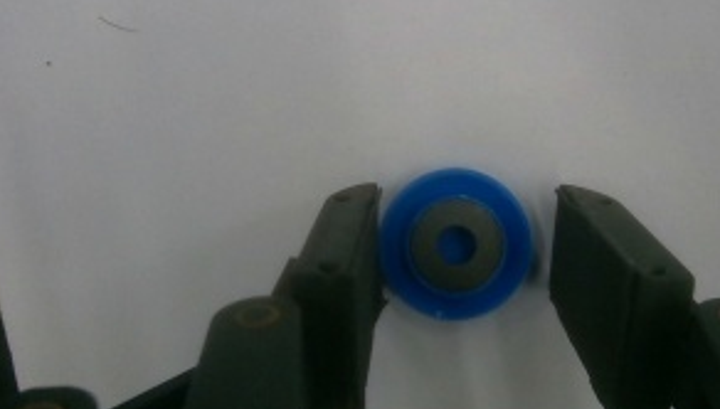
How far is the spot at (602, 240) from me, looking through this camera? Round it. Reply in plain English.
In camera coordinates, the spot at (602, 240) has a depth of 7 cm.
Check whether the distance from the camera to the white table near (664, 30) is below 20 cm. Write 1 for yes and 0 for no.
1
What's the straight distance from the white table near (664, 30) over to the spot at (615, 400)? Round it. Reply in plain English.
The distance from the white table near (664, 30) to the spot at (615, 400) is 8 cm.
